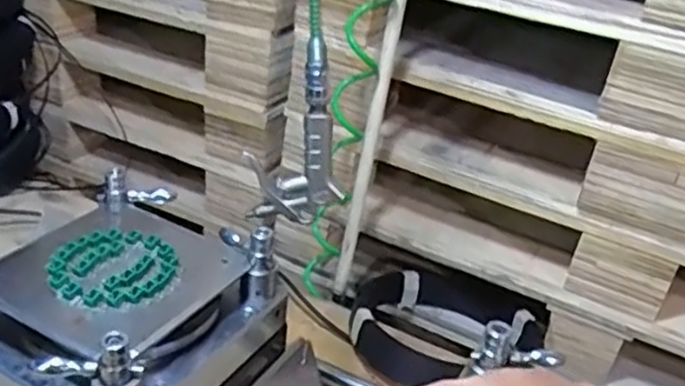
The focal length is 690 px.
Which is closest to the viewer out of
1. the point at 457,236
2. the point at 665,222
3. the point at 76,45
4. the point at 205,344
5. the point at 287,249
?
the point at 205,344

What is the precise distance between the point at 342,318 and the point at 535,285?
0.28 m

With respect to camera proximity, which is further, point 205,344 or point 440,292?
point 440,292

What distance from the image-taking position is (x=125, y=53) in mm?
1279

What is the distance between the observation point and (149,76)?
1.21m

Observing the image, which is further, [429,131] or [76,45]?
[76,45]

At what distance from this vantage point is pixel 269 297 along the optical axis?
635mm

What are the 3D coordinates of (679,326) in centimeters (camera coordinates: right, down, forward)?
(42.7, 16.9, 87.9)

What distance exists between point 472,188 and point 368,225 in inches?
7.03

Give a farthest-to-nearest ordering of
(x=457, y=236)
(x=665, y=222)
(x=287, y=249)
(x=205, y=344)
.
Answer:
(x=287, y=249), (x=457, y=236), (x=665, y=222), (x=205, y=344)

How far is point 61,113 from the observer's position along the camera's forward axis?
134.1cm

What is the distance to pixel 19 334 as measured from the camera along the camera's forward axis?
58.2 cm

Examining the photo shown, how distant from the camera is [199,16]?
3.650ft

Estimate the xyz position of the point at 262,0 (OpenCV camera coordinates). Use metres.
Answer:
(-0.116, -0.282, 1.015)

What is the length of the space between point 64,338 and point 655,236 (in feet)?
2.26

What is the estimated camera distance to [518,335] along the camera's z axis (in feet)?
3.23

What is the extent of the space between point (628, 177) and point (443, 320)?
35.9 centimetres

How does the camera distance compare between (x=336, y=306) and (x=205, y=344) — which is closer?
(x=205, y=344)

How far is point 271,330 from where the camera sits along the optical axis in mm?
640

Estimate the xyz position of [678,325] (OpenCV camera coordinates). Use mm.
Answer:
(426, 168, 879)

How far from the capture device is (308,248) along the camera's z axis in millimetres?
1162

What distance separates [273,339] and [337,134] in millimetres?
395

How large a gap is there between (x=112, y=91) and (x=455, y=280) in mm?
806
